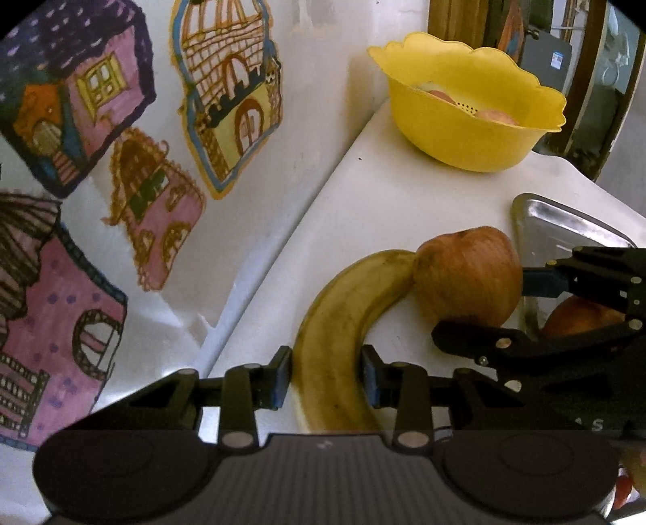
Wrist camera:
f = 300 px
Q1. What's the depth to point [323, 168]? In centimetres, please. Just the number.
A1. 25.8

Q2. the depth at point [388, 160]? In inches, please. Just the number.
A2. 11.1

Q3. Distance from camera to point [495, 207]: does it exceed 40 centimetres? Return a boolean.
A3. false

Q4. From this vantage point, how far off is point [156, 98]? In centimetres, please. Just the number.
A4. 7.8

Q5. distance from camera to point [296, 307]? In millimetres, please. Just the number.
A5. 191

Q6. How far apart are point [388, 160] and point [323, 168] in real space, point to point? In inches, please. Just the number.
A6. 2.9

